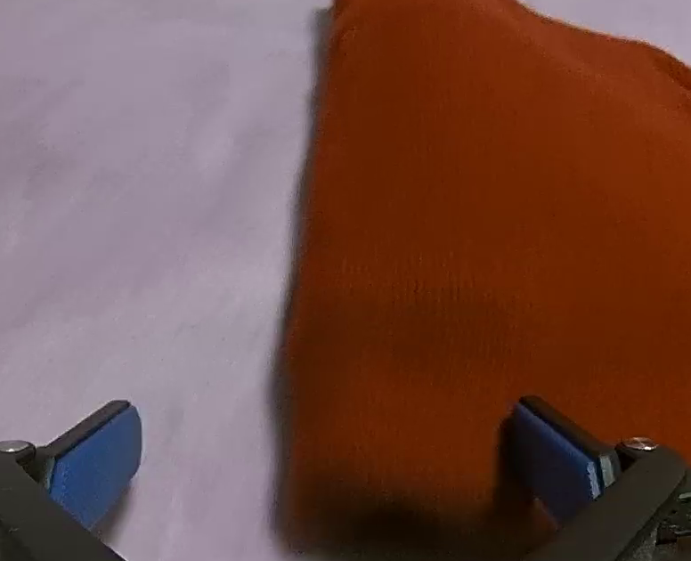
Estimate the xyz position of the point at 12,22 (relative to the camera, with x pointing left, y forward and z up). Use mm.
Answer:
(147, 251, 113)

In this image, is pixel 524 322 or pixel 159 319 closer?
pixel 524 322

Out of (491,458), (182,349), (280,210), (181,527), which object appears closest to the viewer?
(491,458)

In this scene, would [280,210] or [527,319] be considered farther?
[280,210]

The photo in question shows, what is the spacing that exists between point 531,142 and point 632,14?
269mm

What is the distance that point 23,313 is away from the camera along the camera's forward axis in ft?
0.602

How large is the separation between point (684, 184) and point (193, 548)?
17.8 cm

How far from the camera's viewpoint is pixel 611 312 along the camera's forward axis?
16.1 centimetres

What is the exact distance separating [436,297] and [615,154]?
0.252 feet

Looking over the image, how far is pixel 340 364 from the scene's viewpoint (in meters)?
0.155

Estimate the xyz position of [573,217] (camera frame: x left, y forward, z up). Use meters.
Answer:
(-0.061, 0.168, 0.016)

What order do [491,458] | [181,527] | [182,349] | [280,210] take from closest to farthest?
[491,458] → [181,527] → [182,349] → [280,210]

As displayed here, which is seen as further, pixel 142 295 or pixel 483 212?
pixel 142 295

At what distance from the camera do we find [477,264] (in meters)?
0.159

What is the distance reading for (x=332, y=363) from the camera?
0.157m

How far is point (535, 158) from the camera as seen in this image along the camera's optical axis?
17.3 centimetres

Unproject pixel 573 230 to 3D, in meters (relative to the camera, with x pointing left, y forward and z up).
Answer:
(-0.060, 0.168, 0.013)

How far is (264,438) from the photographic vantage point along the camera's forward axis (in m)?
0.181

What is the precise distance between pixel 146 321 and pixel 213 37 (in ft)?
0.463

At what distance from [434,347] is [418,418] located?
0.018 meters

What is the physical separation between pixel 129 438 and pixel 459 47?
0.478ft

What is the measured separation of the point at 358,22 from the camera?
0.681 ft

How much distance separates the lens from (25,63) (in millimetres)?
239
